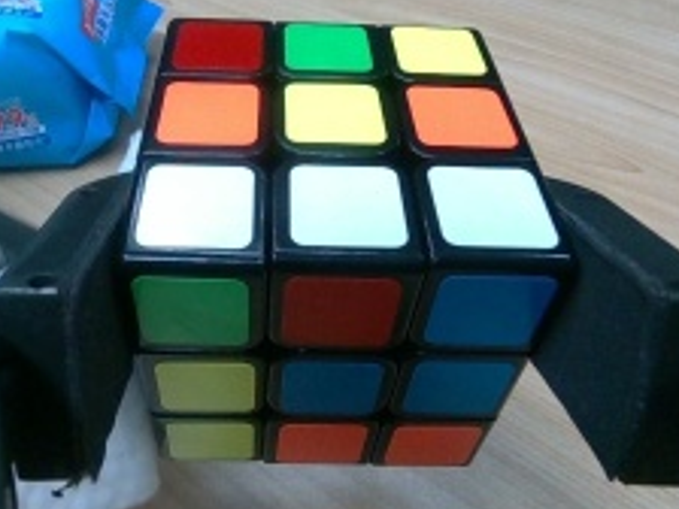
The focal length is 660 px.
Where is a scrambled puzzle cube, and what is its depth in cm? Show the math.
Pixel: (334, 240)
Edges: (125, 237), (568, 249)
Span in the image = √((568 − 125)² + (249 − 237)²) = 443 px
Actual span ≈ 5.2 cm
Distance from the camera = focal length × actual span ÷ span in the image = 660 × 5.2 ÷ 443 = 7.7 cm
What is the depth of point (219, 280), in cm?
7.4
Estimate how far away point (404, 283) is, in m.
0.076
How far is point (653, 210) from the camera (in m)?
0.242
